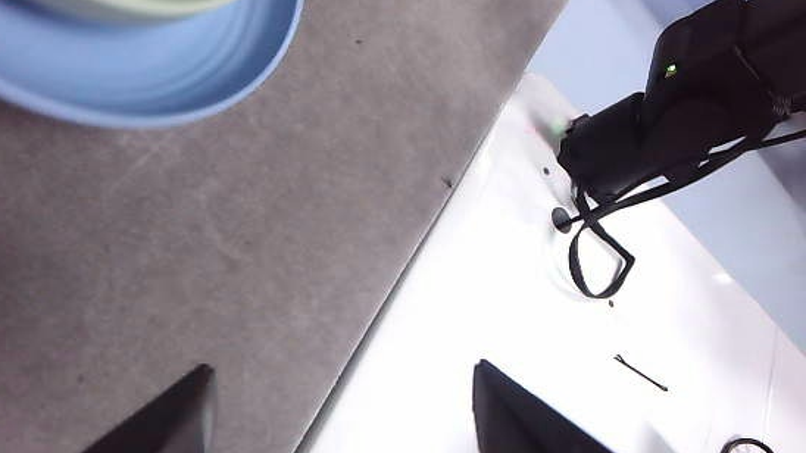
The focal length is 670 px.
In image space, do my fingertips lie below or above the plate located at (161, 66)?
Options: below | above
below
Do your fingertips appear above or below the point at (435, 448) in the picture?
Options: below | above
above
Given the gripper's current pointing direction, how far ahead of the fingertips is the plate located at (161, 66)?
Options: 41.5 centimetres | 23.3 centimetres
23.3 centimetres
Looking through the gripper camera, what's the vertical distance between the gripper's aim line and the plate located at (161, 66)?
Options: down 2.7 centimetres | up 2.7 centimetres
up 2.7 centimetres
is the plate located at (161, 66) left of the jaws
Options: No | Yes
Yes
